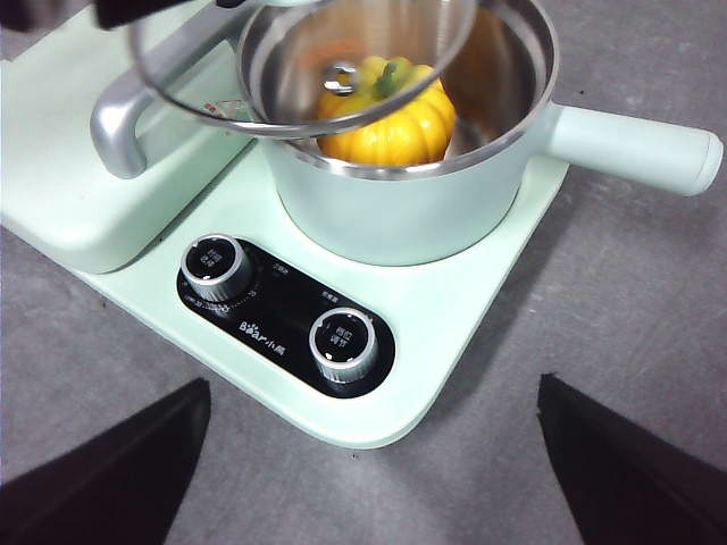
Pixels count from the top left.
In a horizontally flipped copy of this image, which side of the lid seen at (326, 67) would the curved grey handle seen at (119, 107) be on, right or left? -> right
Should the camera swing right or left to bring the curved grey handle seen at (119, 107) toward the centre of the view? -> left
